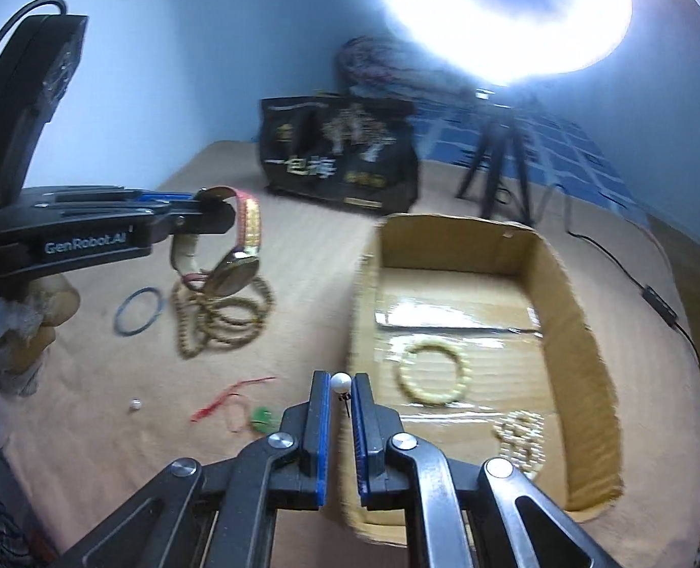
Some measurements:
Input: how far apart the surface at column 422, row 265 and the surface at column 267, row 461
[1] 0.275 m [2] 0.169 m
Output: 1
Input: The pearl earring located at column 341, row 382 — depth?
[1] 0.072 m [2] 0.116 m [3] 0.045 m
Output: 2
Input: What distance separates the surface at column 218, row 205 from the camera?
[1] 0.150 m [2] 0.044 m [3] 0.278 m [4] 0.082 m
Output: 1
